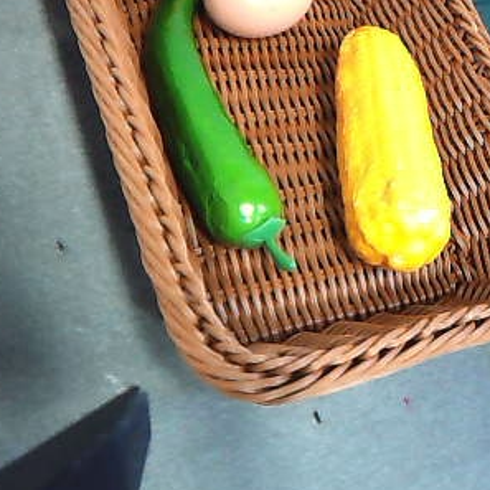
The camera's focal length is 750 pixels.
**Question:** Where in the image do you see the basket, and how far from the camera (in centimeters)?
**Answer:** (228, 339), 24.4 centimeters

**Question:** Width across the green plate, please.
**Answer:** I can't tell, because I don't see any green plate.

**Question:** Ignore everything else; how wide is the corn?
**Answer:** My estimate is 4.4 centimeters.

